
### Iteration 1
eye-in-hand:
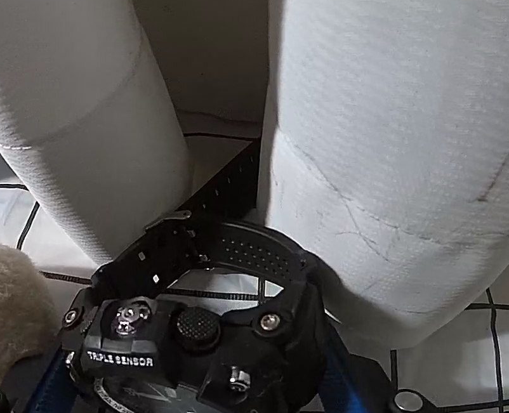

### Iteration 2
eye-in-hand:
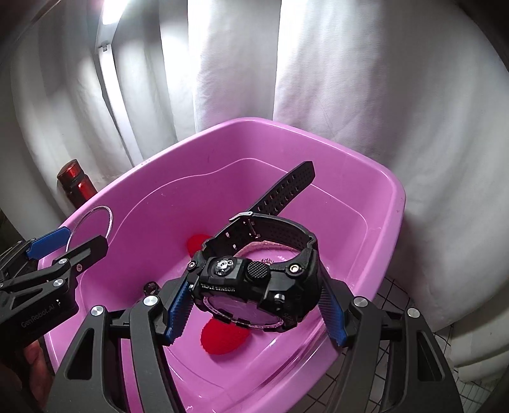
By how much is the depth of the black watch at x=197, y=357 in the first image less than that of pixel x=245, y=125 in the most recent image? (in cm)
19.2
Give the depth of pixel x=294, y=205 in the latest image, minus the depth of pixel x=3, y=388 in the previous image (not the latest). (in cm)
22.7
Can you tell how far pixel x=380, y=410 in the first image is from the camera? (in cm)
7.4
